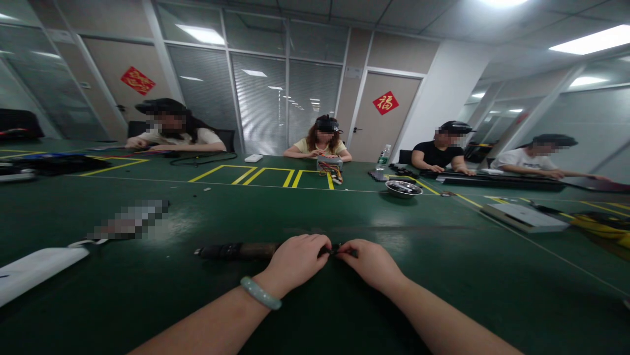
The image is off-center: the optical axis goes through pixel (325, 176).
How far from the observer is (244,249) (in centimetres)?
30.5

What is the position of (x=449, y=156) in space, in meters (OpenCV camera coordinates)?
(1.136, -0.238, 1.394)

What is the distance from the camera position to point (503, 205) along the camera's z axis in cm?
61.9

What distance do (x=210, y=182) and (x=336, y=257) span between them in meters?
0.650

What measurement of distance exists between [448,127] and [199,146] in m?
1.918

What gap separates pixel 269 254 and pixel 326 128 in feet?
3.439

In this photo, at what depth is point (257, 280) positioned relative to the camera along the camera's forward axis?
22.8cm

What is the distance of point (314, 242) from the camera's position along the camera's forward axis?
302 mm

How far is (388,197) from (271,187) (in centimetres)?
52.0

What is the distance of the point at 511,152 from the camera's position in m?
1.603

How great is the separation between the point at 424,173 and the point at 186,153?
160.4 cm

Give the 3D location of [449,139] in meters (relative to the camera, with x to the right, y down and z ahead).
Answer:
(1.004, -0.400, 1.232)

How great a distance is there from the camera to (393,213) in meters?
0.563

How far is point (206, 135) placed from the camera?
1.179m

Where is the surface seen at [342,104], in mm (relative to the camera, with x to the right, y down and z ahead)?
(270, -1580, 2516)

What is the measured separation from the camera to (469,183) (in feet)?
3.108

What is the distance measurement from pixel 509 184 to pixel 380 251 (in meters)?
1.277

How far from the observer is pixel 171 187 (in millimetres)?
595
